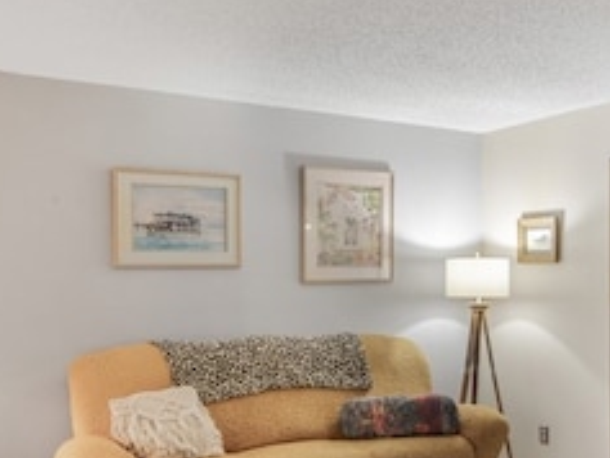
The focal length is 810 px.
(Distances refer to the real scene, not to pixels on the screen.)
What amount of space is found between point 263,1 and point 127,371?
204 cm

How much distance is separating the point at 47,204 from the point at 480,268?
8.45 feet

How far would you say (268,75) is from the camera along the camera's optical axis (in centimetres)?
418

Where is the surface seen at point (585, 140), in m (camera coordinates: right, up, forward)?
(1.71, 0.53, 4.87)

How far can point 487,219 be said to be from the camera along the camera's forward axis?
5.66m

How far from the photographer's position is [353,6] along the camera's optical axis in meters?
3.11

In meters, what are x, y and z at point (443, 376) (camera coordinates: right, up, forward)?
(0.96, -1.03, 5.48)

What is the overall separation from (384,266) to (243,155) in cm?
119

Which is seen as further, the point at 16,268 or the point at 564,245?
the point at 564,245

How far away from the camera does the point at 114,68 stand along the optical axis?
408 centimetres

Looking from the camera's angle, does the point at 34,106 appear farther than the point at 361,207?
No

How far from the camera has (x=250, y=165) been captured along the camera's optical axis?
4852 mm

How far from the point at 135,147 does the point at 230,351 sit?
4.02 feet

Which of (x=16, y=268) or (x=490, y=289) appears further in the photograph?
(x=490, y=289)

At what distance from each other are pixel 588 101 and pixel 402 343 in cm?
181

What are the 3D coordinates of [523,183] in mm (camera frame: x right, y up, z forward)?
(1466, 292, 5352)

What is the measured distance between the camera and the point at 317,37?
351 centimetres

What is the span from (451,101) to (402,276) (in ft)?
4.11

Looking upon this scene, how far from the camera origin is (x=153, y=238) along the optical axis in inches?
178

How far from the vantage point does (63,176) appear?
4.31 meters

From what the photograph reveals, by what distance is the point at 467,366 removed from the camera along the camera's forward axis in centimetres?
515
